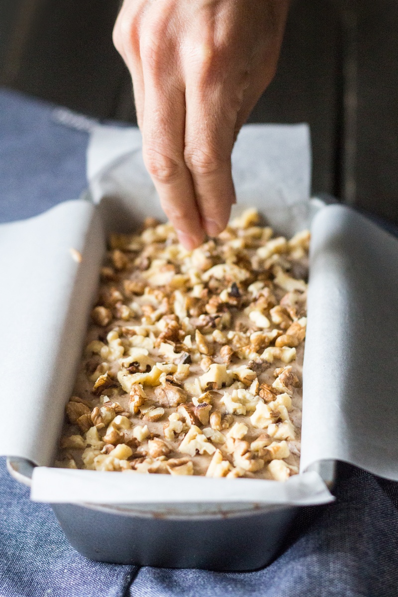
- Does the metal loaf pan at (177, 528) stretch wider than 7 cm?
[1] No [2] Yes
- 2
- Looking at this photo, what's the depth of the metal loaf pan at (177, 528)?
[1] 59 cm [2] 35 cm
- 2
